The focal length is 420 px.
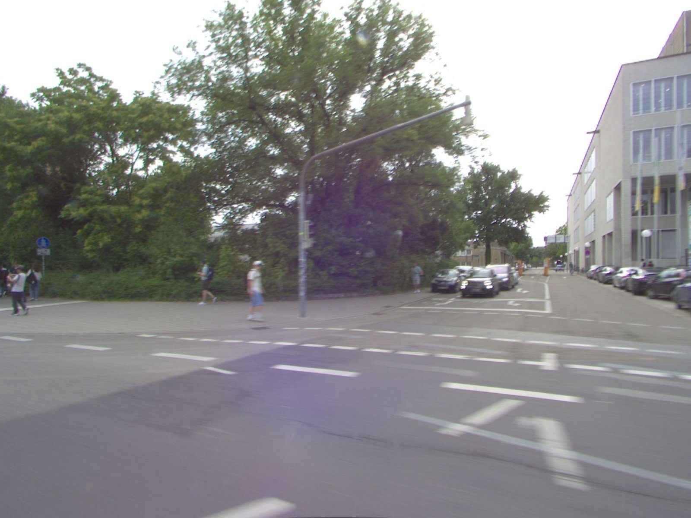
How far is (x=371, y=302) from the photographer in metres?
20.1

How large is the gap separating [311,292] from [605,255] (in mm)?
46598

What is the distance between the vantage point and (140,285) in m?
18.6

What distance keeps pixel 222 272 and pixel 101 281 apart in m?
5.81

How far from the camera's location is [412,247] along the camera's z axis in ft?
112

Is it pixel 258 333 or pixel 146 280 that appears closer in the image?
pixel 258 333

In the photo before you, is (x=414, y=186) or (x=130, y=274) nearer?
(x=130, y=274)

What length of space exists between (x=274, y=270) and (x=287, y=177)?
16.4ft

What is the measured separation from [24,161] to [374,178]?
19.3 metres

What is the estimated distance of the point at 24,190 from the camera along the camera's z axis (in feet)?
83.4

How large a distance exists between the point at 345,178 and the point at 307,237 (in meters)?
9.95

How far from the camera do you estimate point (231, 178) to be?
78.3ft

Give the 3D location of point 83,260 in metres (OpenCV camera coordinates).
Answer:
(-13.34, 0.06, 21.32)

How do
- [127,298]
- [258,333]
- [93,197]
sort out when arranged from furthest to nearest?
[93,197] > [127,298] > [258,333]

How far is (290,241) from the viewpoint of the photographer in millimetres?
21628

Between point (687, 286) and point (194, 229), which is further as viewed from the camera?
point (194, 229)

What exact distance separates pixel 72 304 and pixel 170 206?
6594mm

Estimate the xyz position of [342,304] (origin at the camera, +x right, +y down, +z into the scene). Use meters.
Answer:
(-0.14, 1.96, 18.92)

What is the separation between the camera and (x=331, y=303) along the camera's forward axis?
19302 millimetres

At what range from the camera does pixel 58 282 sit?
2087 cm

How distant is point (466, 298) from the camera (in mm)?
22454

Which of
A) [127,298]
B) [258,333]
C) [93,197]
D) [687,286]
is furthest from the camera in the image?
[93,197]

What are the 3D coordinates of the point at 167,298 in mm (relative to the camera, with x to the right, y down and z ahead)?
(-7792, 1663, 18358)
